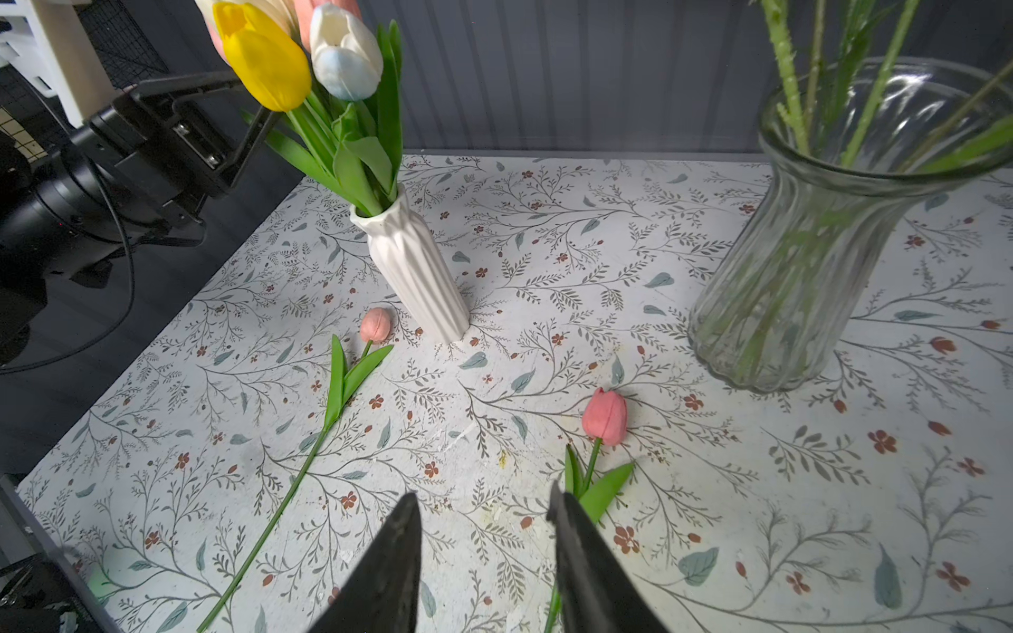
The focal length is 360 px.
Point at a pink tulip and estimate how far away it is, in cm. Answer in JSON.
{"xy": [607, 407], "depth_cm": 30.6}
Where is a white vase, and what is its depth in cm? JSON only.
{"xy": [409, 262], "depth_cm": 32.6}
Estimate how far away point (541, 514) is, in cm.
30.4
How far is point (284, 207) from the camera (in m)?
0.719
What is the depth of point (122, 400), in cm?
52.3
